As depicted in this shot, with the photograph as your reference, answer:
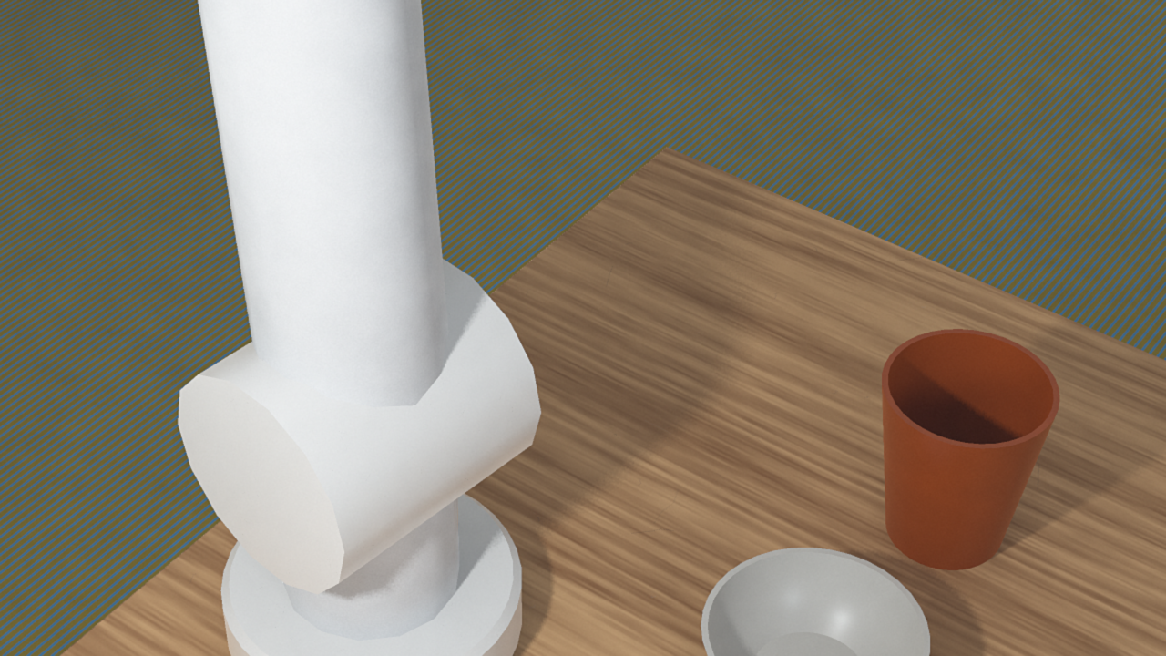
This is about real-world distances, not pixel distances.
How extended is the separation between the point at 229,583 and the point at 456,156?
1.872 m

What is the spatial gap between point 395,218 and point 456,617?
232mm

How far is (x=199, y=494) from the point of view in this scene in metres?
2.320

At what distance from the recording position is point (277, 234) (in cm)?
80.5

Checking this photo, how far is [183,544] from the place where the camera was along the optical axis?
2.262 m

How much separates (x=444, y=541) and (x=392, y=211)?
0.193m

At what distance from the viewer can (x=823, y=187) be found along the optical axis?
2772 mm

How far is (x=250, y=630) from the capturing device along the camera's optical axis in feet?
3.118

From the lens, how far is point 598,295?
3.903ft

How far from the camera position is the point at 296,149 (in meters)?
0.776

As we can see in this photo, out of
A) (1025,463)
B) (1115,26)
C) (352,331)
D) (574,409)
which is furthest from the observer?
(1115,26)

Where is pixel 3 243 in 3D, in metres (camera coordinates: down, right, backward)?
(-0.107, -0.740, -2.651)

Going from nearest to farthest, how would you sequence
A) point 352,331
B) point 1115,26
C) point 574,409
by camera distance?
1. point 352,331
2. point 574,409
3. point 1115,26

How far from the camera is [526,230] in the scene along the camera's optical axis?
2.691 meters

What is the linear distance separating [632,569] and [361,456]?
0.733ft

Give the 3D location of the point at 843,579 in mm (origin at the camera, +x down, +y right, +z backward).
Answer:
(120, 125, -993)

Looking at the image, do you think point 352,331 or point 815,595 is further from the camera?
point 815,595

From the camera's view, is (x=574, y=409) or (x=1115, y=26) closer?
(x=574, y=409)

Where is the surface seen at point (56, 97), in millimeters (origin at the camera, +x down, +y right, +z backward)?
(-322, -734, -2900)

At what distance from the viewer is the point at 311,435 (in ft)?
2.757

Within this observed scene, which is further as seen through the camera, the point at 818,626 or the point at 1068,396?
the point at 1068,396

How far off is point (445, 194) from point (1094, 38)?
39.99 inches

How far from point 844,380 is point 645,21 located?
199.5 centimetres
